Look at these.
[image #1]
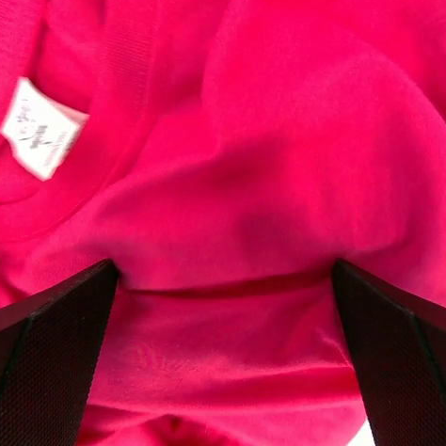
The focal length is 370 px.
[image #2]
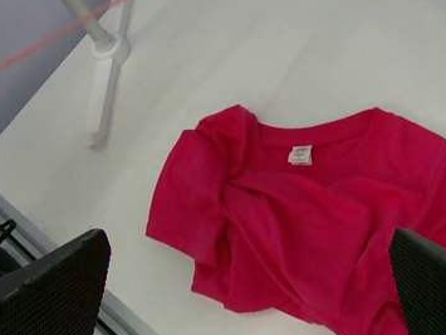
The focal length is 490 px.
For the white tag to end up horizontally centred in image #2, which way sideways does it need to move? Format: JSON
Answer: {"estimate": "left"}
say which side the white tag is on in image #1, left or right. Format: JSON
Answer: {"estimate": "left"}
